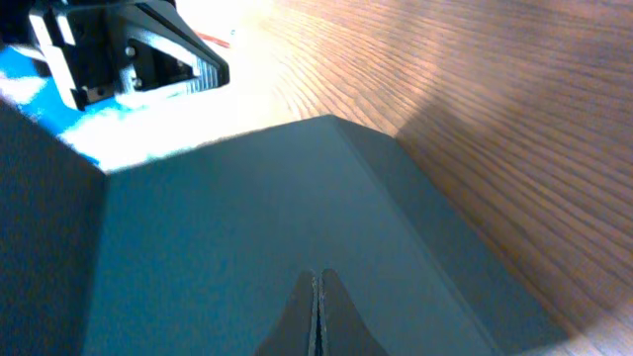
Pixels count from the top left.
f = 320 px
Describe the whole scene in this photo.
A large, dark blue-green object with a flat face and a sloping side fills much of the view, resting on a brown wood-grain surface. Black and white mechanical parts show at the upper left against a very bright background with some blue. Dark pointed tips poke in at the bottom edge, and a dark shape runs along the left side.
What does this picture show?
It shows a close view of a dark, flat-faced object on a wood-grain surface, with black and white machine parts in the upper left corner.
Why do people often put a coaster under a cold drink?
It keeps moisture from the glass from marking the table.
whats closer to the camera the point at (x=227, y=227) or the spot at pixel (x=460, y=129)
the point at (x=227, y=227)
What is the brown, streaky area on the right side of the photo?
It is a surface with a wood-grain look.
